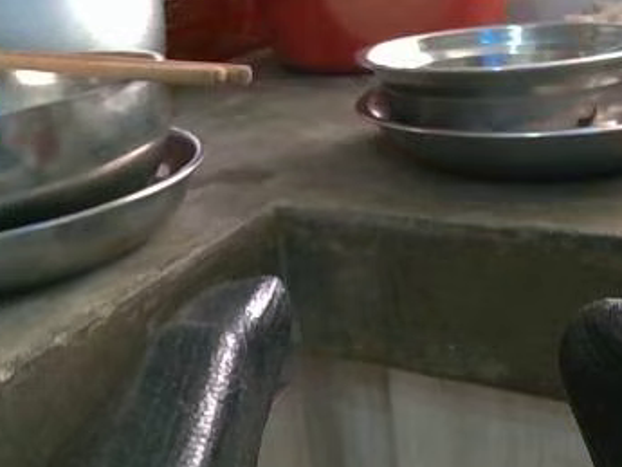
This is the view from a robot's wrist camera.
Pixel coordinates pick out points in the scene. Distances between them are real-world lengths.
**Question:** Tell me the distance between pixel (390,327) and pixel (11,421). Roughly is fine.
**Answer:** 16 cm.

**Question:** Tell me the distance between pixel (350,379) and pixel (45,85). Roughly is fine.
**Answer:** 19 cm.

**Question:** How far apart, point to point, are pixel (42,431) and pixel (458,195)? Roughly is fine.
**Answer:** 18 cm.

